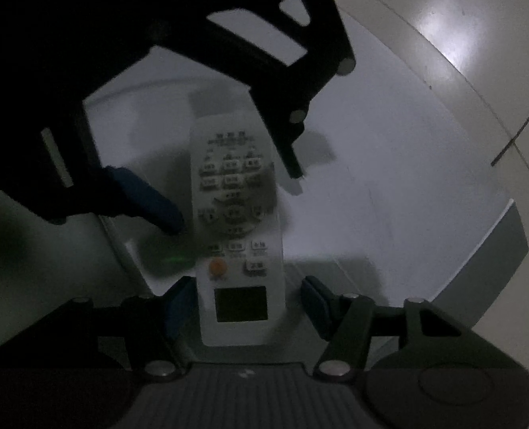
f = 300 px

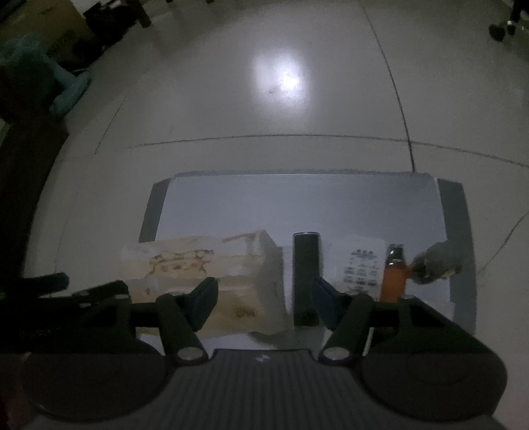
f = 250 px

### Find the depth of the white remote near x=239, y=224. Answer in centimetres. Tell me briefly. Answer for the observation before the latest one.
It's roughly 13.7 centimetres from the lens.

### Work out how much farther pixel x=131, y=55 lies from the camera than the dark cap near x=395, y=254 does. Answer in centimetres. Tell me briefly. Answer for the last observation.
41.8 centimetres farther.

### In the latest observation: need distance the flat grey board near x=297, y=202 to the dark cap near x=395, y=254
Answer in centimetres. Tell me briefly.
Somewhere around 11.9 centimetres.

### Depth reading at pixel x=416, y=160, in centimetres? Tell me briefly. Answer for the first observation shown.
Its depth is about 21.0 centimetres.

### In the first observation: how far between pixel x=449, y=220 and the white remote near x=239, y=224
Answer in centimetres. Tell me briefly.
Estimated: 16.8 centimetres.

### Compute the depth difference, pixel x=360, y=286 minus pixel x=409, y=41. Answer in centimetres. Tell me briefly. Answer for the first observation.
Something like -5.8 centimetres.

